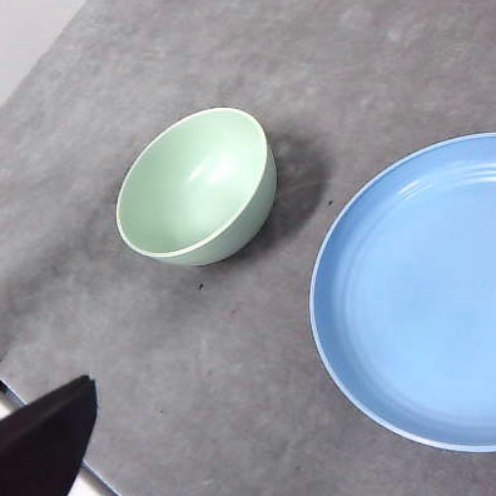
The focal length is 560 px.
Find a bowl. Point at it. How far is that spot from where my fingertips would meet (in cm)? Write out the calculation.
Where the fingertips would meet: at (307, 393), depth ≈ 12.3 cm
Bowl: at (199, 184), depth ≈ 49.1 cm
Forward = object depth − fingertip depth = 49.1 − 12.3 = 36.8 cm
Right of the fingertips ≈ -9.1 cm
Down from the fingertips ≈ -9.3 cm
Distance = √(forward² + right² + down²) = √(36.8² + (-9.1)² + (-9.3)²) = 39.0 cm
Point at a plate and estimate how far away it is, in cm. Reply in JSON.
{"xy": [492, 287], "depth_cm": 34.0}
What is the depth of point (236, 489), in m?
0.350
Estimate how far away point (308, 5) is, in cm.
55.1
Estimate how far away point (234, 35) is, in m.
0.581
